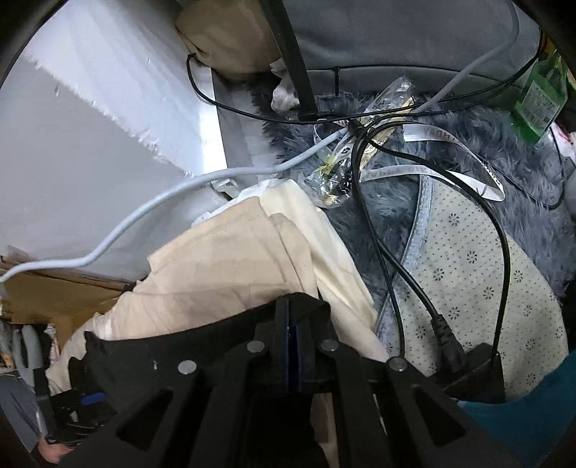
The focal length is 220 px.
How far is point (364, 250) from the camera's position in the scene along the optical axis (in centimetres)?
17.7

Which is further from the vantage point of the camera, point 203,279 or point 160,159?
point 203,279

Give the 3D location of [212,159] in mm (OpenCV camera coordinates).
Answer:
(-63, -68, 163)

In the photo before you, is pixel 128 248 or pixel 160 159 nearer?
pixel 160 159

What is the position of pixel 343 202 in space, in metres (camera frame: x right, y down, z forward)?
(0.048, -0.037, 0.192)

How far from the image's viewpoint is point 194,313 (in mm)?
140

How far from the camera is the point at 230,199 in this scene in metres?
0.18

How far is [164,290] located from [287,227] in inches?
4.39

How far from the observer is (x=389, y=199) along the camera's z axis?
0.18m

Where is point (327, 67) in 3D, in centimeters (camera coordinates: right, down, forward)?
(4.3, -20.0, 19.0)

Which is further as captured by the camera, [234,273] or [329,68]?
[329,68]

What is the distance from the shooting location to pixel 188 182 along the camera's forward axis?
0.14m

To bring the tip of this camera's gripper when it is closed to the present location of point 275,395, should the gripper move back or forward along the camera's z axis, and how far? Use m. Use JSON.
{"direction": "back", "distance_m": 0.066}

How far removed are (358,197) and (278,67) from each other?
0.24 m

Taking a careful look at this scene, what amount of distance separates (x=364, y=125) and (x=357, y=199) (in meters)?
0.09

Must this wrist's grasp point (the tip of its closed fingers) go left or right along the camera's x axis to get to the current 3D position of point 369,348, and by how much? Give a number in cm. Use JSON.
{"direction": "right", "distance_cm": 5.2}

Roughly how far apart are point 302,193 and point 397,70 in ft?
0.63

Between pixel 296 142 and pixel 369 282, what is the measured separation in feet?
0.56

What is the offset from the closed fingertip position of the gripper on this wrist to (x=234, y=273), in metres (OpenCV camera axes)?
(-0.036, -0.017, 0.008)

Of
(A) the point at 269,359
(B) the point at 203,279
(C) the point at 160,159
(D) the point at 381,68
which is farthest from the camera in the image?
(D) the point at 381,68

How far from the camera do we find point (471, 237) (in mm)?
146

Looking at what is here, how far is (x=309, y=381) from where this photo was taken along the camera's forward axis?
6.5 cm

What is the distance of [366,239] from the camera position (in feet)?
0.58

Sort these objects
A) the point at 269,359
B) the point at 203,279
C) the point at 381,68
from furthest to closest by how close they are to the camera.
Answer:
the point at 381,68 > the point at 203,279 > the point at 269,359

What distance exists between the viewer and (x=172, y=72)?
6.09 inches

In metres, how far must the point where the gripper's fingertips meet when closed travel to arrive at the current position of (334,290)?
0.04
